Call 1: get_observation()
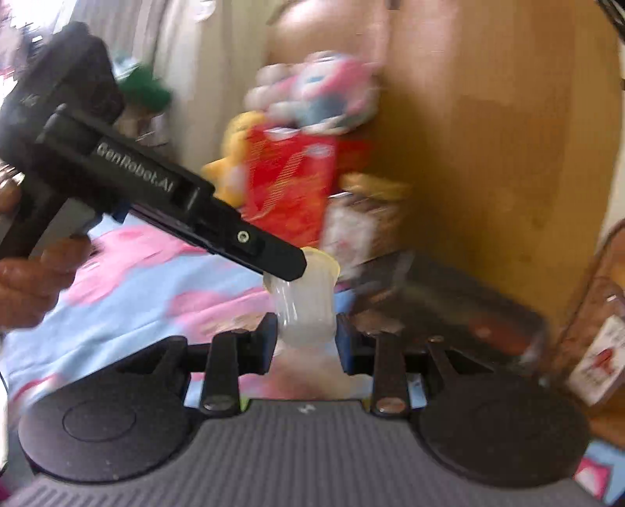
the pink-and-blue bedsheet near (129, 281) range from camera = 13.2 in
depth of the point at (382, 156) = 18.2 in
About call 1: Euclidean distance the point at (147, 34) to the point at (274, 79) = 31.2 in
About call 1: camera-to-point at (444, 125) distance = 14.5 in
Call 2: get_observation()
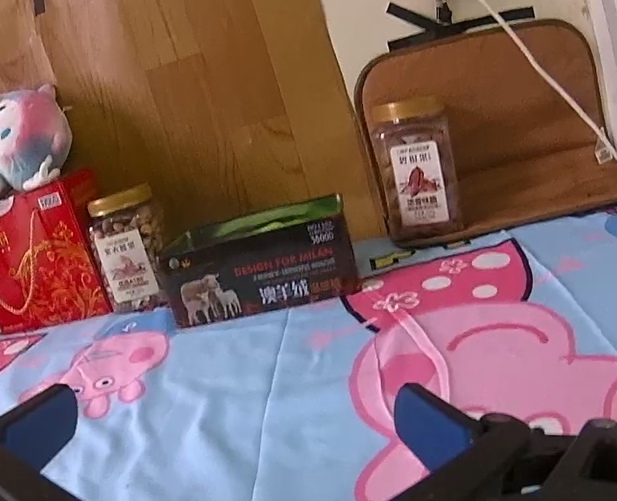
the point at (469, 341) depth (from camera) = 13.6 in
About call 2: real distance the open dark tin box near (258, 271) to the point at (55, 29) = 19.6 in
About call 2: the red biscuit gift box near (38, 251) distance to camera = 22.6 in
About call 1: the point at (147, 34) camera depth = 29.4 in
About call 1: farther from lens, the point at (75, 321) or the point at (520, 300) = the point at (520, 300)
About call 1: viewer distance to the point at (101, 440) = 1.5 in
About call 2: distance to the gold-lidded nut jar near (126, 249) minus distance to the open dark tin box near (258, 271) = 3.6 in
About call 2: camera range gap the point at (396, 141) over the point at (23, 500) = 19.6 in
